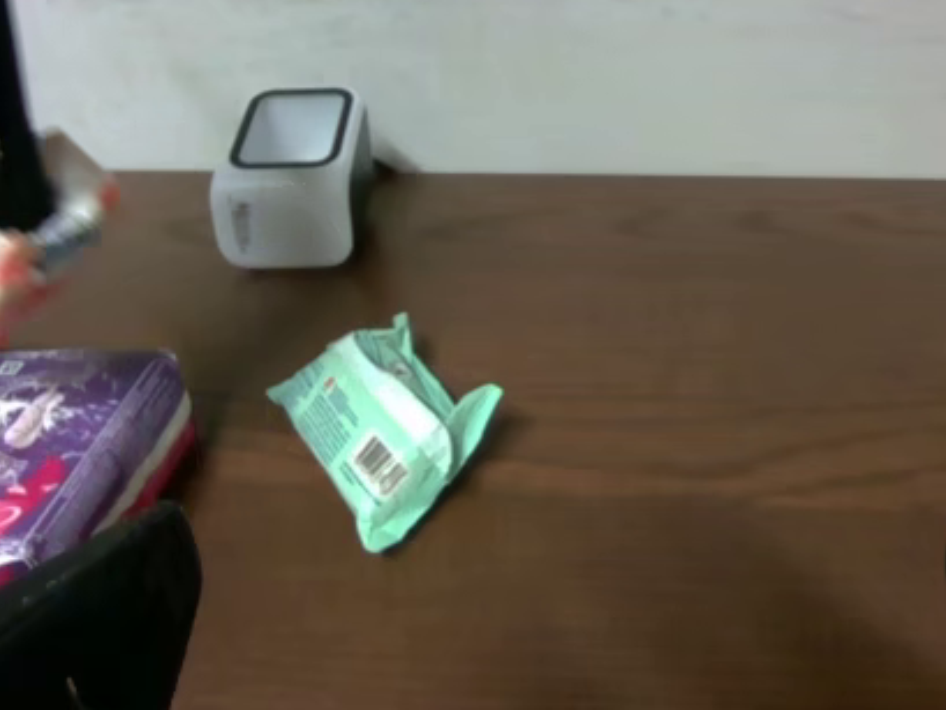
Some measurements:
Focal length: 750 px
Question: Where along the depth axis is the pale green packet, counting from the camera (m)?
Answer: 0.305

Question: left or right of the jaws: the pale green packet
Answer: left

